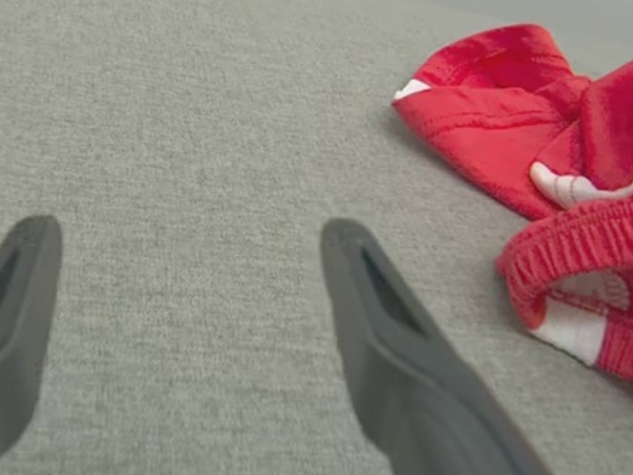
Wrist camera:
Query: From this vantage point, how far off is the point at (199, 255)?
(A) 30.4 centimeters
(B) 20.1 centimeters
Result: B
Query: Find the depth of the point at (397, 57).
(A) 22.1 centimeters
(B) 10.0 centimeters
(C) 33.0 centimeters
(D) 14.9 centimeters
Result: C
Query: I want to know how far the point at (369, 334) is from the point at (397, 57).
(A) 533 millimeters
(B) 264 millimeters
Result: B
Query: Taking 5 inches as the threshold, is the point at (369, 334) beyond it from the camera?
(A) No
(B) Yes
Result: A
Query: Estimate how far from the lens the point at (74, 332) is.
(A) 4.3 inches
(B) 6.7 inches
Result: B
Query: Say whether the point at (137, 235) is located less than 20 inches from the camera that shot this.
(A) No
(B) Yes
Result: B
